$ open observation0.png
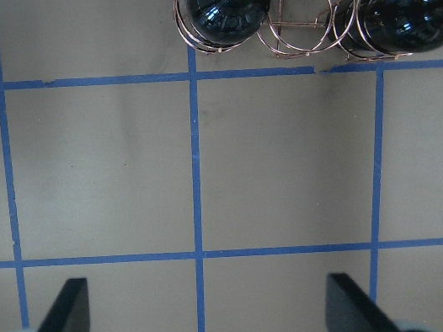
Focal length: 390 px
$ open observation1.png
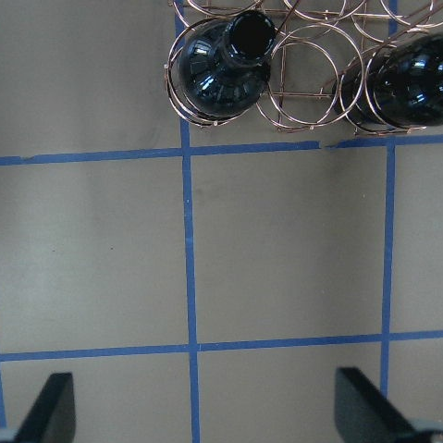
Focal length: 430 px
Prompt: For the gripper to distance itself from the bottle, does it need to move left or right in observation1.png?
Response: Left.

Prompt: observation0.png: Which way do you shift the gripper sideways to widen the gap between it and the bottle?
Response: Left.

